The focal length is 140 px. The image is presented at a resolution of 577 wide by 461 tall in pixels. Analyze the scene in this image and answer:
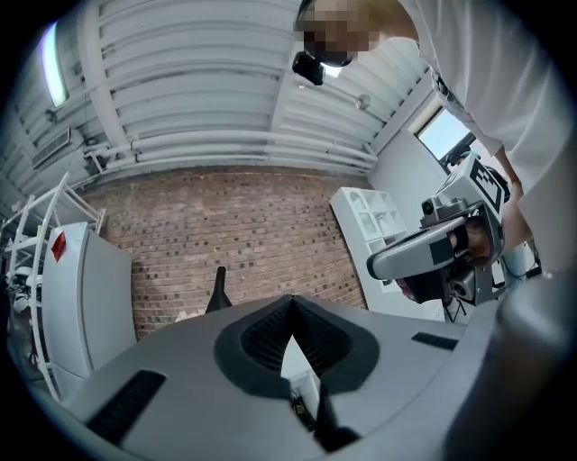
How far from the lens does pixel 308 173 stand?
1854 millimetres

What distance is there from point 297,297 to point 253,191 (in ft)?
4.78

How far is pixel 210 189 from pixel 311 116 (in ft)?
5.12

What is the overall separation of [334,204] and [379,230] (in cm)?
58.3

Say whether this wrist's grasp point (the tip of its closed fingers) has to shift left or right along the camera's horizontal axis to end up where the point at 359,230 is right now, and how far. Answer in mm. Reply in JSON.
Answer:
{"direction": "right", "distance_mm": 660}

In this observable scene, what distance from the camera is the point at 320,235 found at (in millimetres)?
1434

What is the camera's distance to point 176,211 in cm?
105.9

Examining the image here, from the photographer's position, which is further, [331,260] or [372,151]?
[372,151]

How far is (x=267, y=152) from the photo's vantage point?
1474 millimetres

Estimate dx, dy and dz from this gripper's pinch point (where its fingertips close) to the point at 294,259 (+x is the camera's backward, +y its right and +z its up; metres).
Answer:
(-1.116, 0.027, -0.226)

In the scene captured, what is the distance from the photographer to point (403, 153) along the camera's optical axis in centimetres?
165.2

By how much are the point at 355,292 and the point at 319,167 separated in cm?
175.6

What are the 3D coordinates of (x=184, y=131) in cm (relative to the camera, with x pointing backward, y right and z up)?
(-117.3, -127.5, 117.6)

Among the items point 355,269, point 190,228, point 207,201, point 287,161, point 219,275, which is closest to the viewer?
point 219,275

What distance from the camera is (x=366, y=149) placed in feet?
6.94

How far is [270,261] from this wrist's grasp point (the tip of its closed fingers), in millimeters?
1082

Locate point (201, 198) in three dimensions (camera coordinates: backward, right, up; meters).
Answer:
(-1.196, -0.885, 0.308)

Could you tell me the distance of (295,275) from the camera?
3.827 ft

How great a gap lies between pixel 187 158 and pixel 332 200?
1700mm

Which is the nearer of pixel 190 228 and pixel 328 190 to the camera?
pixel 190 228

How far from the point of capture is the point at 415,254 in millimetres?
93

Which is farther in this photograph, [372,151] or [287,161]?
[372,151]

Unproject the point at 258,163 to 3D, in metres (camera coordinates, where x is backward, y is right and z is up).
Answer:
(-1.614, -0.412, 0.847)

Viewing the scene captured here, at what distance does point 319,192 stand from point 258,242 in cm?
105.6

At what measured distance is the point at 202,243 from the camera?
103.1 centimetres

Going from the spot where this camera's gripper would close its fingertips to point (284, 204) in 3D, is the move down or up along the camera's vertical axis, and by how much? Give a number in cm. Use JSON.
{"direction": "up", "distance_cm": 32.3}

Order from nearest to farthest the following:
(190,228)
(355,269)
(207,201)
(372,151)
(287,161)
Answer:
(190,228), (207,201), (355,269), (287,161), (372,151)
